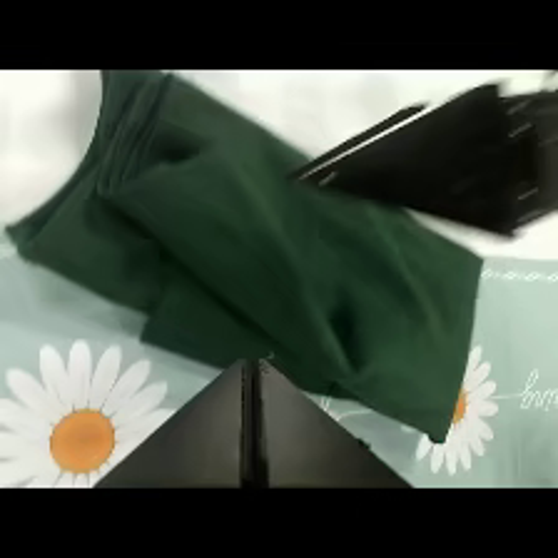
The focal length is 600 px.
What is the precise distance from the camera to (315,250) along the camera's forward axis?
0.422 metres

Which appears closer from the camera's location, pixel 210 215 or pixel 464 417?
pixel 210 215

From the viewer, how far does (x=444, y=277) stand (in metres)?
0.501

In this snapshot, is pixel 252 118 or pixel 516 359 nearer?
pixel 252 118

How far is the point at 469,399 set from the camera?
1.722 ft

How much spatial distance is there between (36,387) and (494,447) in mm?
401

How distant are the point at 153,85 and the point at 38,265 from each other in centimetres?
14.1

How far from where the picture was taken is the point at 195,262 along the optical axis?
0.385 meters

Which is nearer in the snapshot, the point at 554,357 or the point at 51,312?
the point at 51,312

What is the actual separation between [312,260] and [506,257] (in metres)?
0.249

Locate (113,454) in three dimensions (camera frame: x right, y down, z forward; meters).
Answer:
(-0.088, 0.099, 0.358)

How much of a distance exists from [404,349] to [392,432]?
0.079 metres

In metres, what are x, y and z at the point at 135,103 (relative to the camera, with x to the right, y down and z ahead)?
(-0.080, -0.120, 0.387)

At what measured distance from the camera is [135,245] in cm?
37.6

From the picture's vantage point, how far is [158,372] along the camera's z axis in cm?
37.8

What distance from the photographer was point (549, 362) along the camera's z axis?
0.590m

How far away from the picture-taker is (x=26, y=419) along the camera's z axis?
0.335 m

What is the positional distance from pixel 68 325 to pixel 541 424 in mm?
457

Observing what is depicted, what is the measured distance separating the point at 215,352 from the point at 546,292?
1.225 ft

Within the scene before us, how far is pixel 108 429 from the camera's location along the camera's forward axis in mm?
358

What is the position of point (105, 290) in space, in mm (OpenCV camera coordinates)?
(-94, 1, 366)
